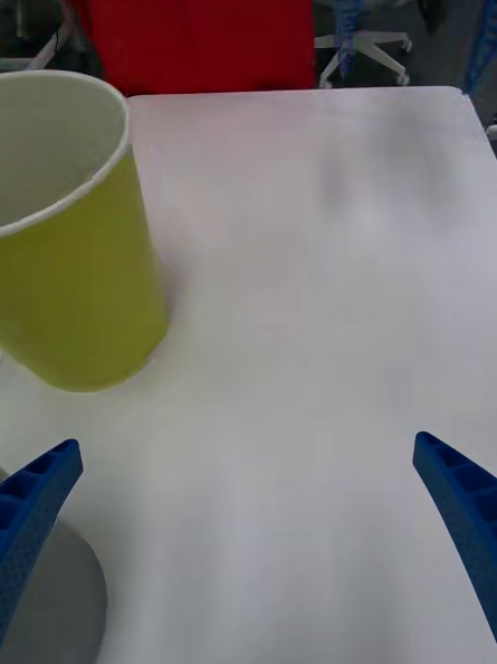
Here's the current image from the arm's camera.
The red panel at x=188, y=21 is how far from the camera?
approximately 70.2 centimeters
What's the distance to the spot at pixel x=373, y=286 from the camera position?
approximately 49.4 centimeters
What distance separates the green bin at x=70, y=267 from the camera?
approximately 30.4 centimeters
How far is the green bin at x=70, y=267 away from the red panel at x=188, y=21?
approximately 60.9 centimeters
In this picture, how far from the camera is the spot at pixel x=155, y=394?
approximately 43.7 centimeters
